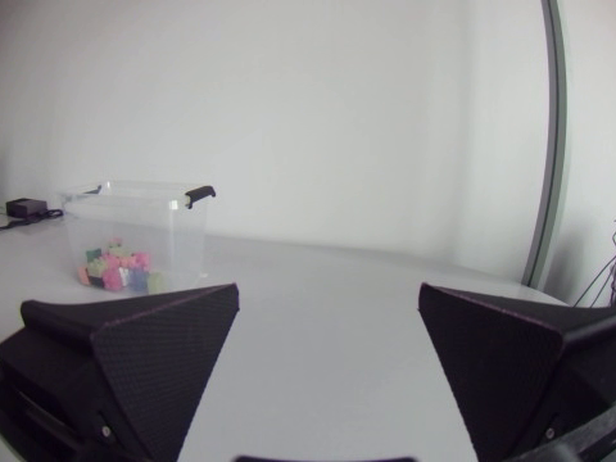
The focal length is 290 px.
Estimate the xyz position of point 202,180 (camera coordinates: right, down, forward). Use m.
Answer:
(-0.310, -0.144, 0.804)

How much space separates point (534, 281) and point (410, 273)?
34.0 cm

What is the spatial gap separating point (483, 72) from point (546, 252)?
0.55 metres

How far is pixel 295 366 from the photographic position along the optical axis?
13.24 inches

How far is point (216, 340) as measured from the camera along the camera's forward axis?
3.36 inches

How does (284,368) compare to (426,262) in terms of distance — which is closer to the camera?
(284,368)

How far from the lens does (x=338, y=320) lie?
0.45 metres

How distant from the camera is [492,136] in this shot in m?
0.71

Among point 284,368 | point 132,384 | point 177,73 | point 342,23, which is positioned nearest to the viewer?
point 132,384

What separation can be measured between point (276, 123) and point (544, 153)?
86.5 centimetres

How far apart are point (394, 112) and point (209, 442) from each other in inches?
31.44

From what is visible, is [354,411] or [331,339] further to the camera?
[331,339]

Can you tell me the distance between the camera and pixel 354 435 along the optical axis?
232 mm

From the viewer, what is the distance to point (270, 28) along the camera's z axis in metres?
0.68

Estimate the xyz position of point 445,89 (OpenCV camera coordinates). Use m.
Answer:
(0.385, -0.401, 0.689)

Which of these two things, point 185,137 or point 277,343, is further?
point 185,137

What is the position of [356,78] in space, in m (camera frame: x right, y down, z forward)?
(0.124, -0.410, 0.704)

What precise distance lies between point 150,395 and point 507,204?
3.187ft

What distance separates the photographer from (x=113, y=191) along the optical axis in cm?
53.6

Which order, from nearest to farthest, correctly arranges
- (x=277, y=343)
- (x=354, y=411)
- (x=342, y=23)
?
(x=354, y=411)
(x=277, y=343)
(x=342, y=23)

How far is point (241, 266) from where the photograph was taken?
2.081ft

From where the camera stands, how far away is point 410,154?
0.75 metres

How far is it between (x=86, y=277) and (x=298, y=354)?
0.41m
